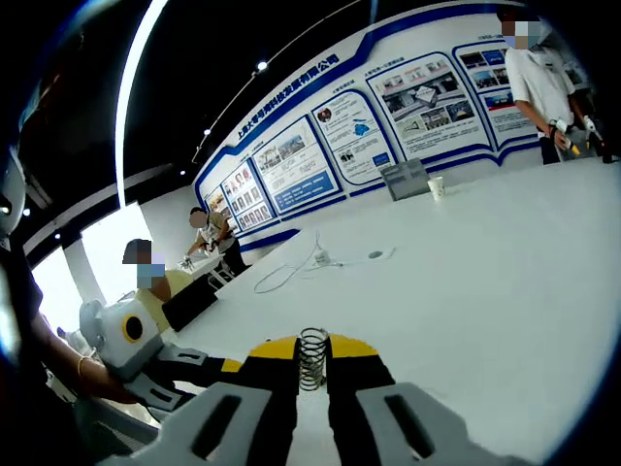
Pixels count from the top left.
Along the camera's depth axis, how much farther is the surface at (214, 272) than the surface at (464, 185) in m? Format: JSON
Answer: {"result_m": 1.42}
The surface at (211, 174) and the surface at (438, 331): which of them is farther from the lens? Format: JSON
Answer: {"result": "surface at (211, 174)"}
Is the distance from the camera to the surface at (269, 149) smaller than the distance from the camera to the surface at (434, 387)? Format: JSON
Answer: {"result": false}
